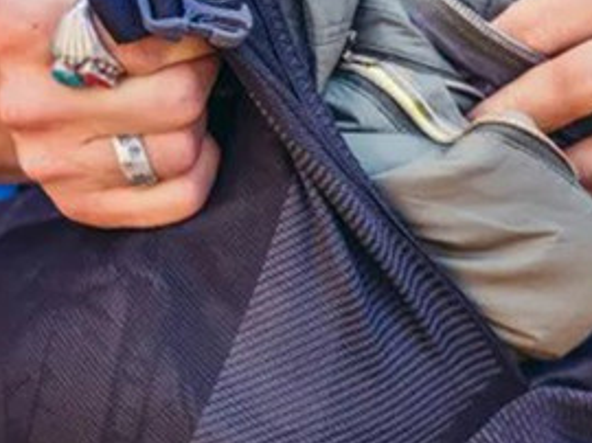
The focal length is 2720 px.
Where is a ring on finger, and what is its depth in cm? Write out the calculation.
Location: (84, 51)
Edge pixels: (66, 12), (97, 86)
Span in the image = √((97 − 66)² + (86 − 12)²) = 80 px
True span ≈ 2.8 cm
Distance = focal length × true span ÷ span in the image = 2720 × 2.8 ÷ 80 = 95.2 cm
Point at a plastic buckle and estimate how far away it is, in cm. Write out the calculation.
Location: (198, 16)
Edge pixels: (139, 5), (251, 25)
Span in the image = √((251 − 139)² + (25 − 5)²) = 114 px
True span ≈ 3.8 cm
Distance = focal length × true span ÷ span in the image = 2720 × 3.8 ÷ 114 = 90.7 cm
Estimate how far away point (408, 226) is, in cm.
93.4
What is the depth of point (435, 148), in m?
0.943
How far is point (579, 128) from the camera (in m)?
1.005
